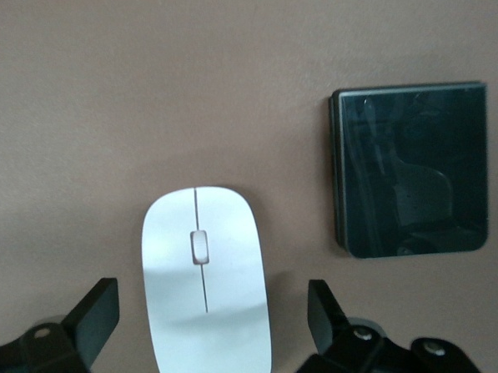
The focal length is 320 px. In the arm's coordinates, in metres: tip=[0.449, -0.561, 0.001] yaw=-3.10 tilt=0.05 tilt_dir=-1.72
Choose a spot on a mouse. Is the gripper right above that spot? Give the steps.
Mouse: pixel (204, 282)
Going straight down, the gripper lands at: (213, 298)
Offset right in the image ≈ -0.003 m
Offset up in the image ≈ 0.014 m
Image right, in the arm's axes = (cos(yaw), sin(yaw)) = (cos(-3.10), sin(-3.10)) = (-0.999, -0.042)
Image up, in the arm's axes = (-sin(yaw), cos(yaw)) = (0.042, -0.999)
Move = offset right · image right + offset up · image up = -0.003 · (-0.999, -0.042) + 0.014 · (0.042, -0.999) = (0.004, -0.014) m
Target = tip + move = (0.449, -0.561) + (0.004, -0.014) = (0.453, -0.575) m
Length of the move = √(0.004² + (-0.014)²) = 0.015 m
Lined up (within 0.02 m)? 0.015 < 0.02, so yes
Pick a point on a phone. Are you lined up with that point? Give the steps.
Phone: pixel (410, 168)
Going straight down, the gripper lands at: (213, 298)
Offset right in the image ≈ 0.097 m
Offset up in the image ≈ 0.064 m
Image right, in the arm's axes = (cos(yaw), sin(yaw)) = (cos(-3.10), sin(-3.10)) = (-0.999, -0.042)
Image up, in the arm's axes = (-sin(yaw), cos(yaw)) = (0.042, -0.999)
Move = offset right · image right + offset up · image up = 0.097 · (-0.999, -0.042) + 0.064 · (0.042, -0.999) = (-0.094, -0.068) m
Target = tip + move = (0.449, -0.561) + (-0.094, -0.068) = (0.355, -0.629) m
Length of the move = √((-0.094)² + (-0.068)²) = 0.116 m
Lined up (within 0.02 m)? 0.116 ≥ 0.02, so no
